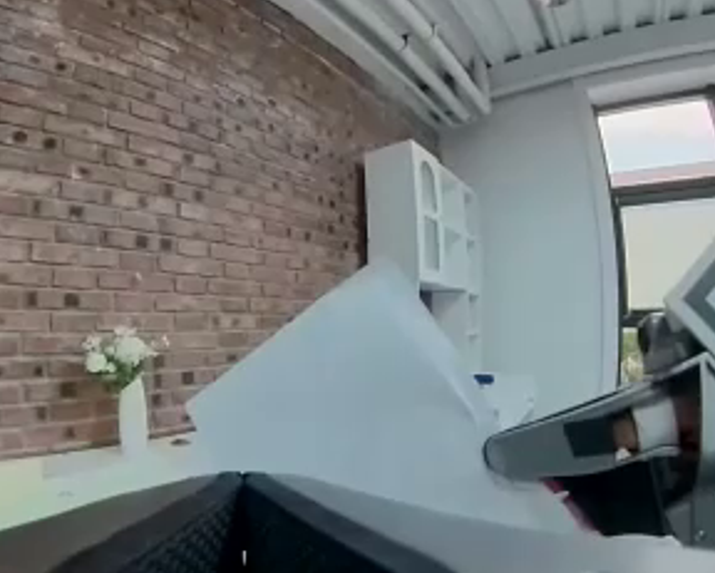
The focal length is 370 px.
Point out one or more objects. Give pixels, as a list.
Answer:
- sheet (356,390)

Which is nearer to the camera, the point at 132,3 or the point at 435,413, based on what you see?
the point at 435,413

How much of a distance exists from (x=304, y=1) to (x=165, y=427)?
187.6cm

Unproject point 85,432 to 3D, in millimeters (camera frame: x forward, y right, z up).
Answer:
(764, -690, -393)

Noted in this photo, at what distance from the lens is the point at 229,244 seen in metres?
1.220

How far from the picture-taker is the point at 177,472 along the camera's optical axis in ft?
2.415

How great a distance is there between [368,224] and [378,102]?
0.917 meters

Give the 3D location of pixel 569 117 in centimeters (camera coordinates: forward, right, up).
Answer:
(257.6, 157.6, 119.4)

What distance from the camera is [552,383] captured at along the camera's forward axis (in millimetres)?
2513

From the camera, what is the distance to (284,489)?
0.095 meters

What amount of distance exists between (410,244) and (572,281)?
1.451 meters

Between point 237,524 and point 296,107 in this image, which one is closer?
point 237,524

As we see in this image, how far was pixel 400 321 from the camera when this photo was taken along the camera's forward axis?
0.830 ft

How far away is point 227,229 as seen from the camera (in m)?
1.217

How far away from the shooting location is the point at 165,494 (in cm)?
8.3

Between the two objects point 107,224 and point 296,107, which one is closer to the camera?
point 107,224

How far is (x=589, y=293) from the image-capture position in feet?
8.083

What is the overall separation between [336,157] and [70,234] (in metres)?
1.310
